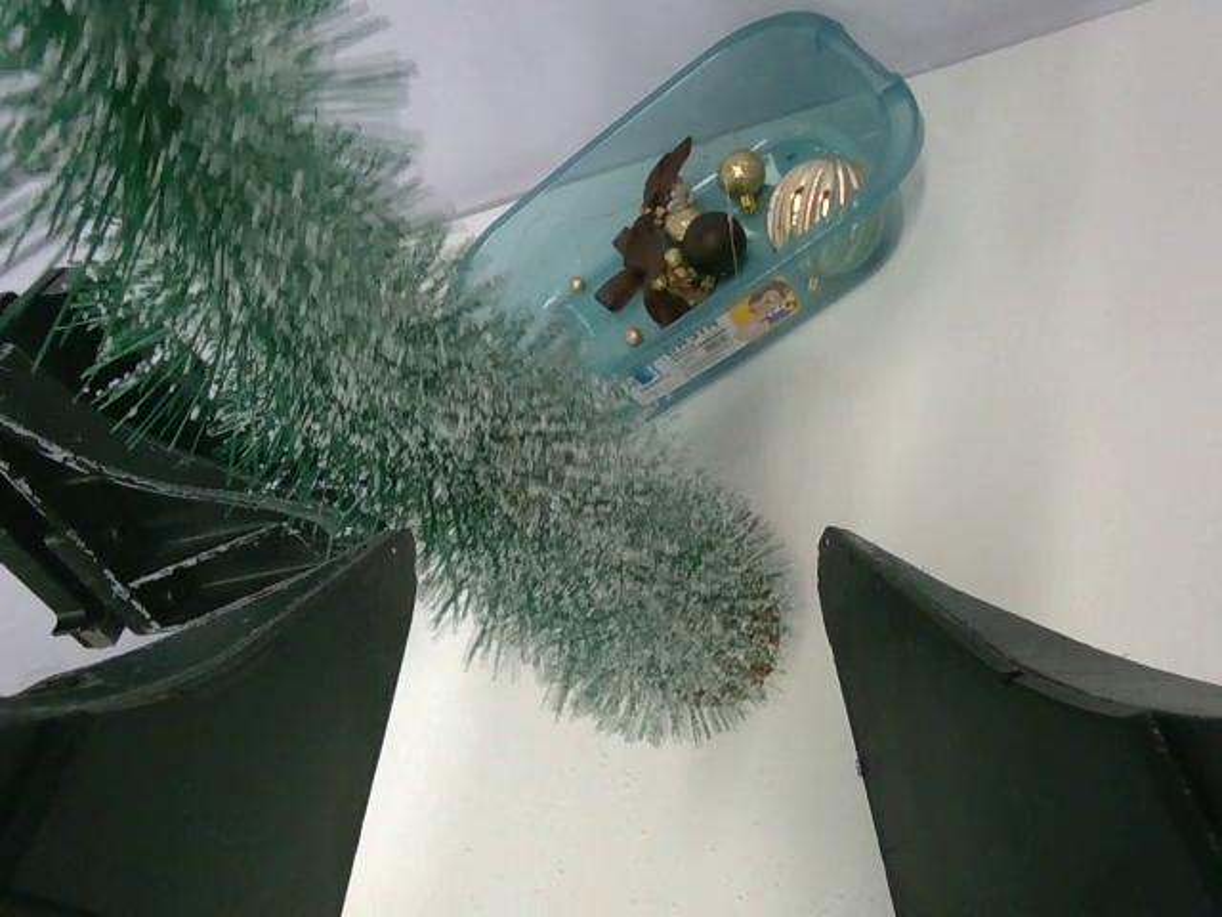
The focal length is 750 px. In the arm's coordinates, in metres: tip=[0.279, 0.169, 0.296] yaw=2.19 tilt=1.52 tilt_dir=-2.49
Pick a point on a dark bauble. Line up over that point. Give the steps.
Dark bauble: at (715, 239)
Spot straight below the gripper: (964, 792)
Gap right in the picture ~ -0.063 m
Gap up in the picture ~ 0.372 m
Picture right, in the arm's axes = (cos(yaw), sin(yaw)) = (cos(2.19), sin(2.19)) = (-0.580, 0.814)
Picture up, in the arm's axes = (-sin(yaw), cos(yaw)) = (-0.814, -0.580)
Move = gap right * picture right + gap up * picture up = -0.063 * (-0.580, 0.814) + 0.372 * (-0.814, -0.580) = (-0.266, -0.267) m
Target = tip + move = (0.279, 0.169) + (-0.266, -0.267) = (0.013, -0.098) m
Distance to move = sqrt((-0.266)**2 + (-0.267)**2) = 0.377 m
Lined up before moving (within 0.02 m)? 0.377 >= 0.02, so no
